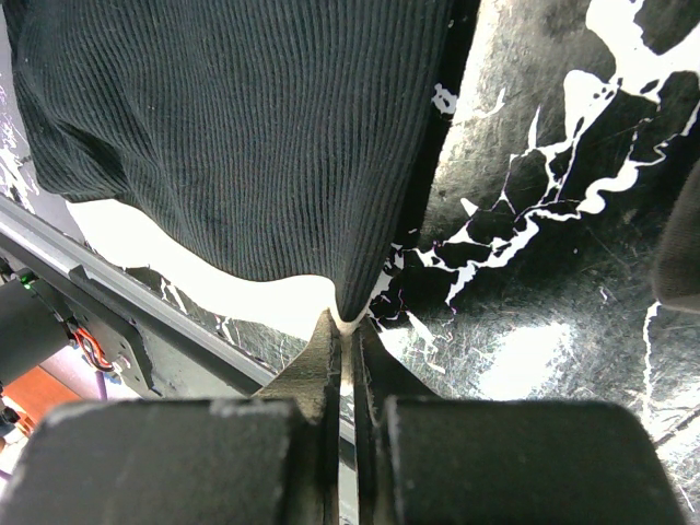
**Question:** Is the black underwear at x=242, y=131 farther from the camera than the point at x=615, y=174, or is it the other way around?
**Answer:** black underwear at x=242, y=131

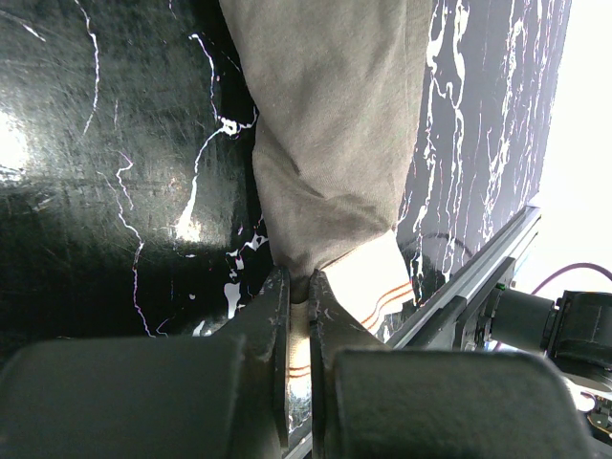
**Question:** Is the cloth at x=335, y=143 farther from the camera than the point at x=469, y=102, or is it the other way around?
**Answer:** point at x=469, y=102

